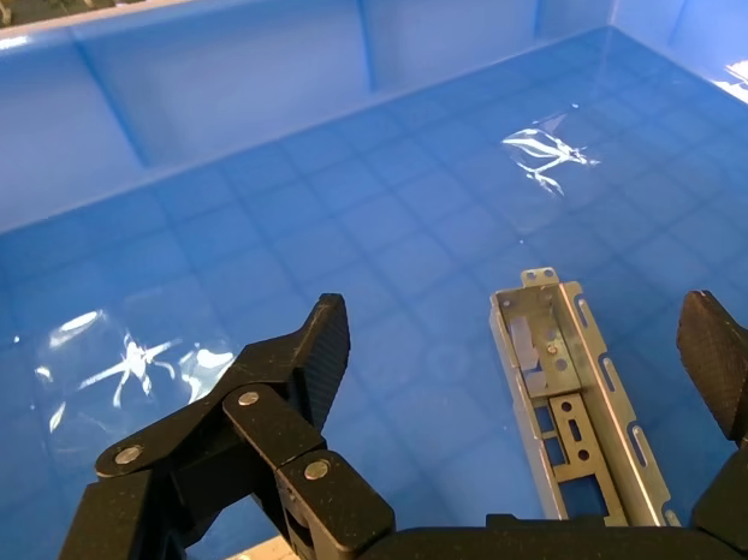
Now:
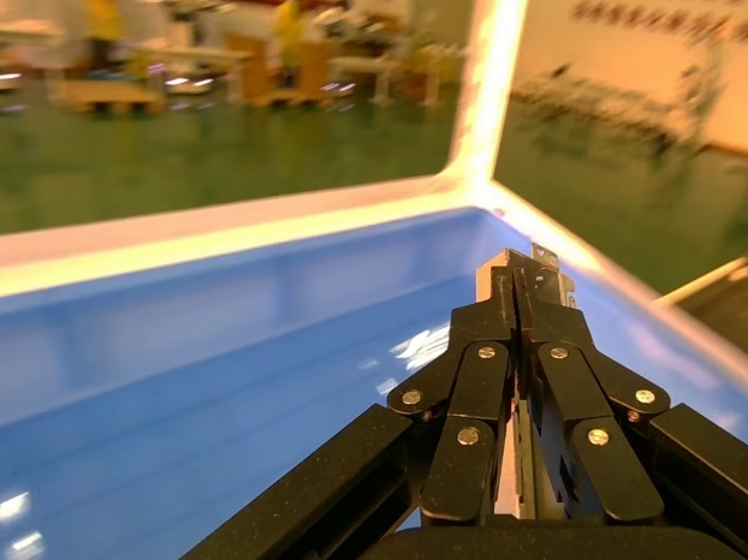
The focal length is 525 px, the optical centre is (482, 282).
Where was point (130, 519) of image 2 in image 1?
[220, 302]
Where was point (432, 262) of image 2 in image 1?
[560, 5]
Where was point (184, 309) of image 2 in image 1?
[249, 64]
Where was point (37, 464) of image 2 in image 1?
[122, 246]
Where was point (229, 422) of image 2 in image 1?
[322, 200]
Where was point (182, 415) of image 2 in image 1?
[269, 194]
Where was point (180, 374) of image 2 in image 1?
[264, 152]
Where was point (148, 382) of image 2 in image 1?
[230, 162]
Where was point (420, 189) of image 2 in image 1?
out of view
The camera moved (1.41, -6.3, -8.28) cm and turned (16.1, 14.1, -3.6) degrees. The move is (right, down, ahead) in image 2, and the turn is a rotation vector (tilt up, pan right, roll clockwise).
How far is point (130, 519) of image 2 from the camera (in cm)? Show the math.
Same point in image 1: (220, 302)
Lens distortion: small
Without the rotation = (220, 302) rotated by (-16.1, -14.1, 3.6) degrees = (4, 449)
Parallax in x = 4 − 130 = -126 px
Pixels from centre = 4 − 482 = -478 px
Depth = (focal length × move right − pixels from centre × move ahead) ÷ parallax = (525 × 1.41 − (-478) × (-8.28)) ÷ (-126) = (740.25 − 3957.84) ÷ (-126) = -3217.59 ÷ (-126) = 25.5 cm
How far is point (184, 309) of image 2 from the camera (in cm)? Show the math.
Same point in image 1: (249, 64)
Lens distortion: small
Without the rotation = (249, 64) rotated by (-16.1, -14.1, 3.6) degrees = (111, 185)
Parallax in y = 185 − 309 = -124 px
Pixels from centre = 185 − 282 = -97 px
Depth = (focal length × move down − pixels from centre × move ahead) ÷ parallax = (525 × (-6.3) − (-97) × (-8.28)) ÷ (-124) = (-3307.5 − 803.16) ÷ (-124) = -4110.66 ÷ (-124) = 33.2 cm
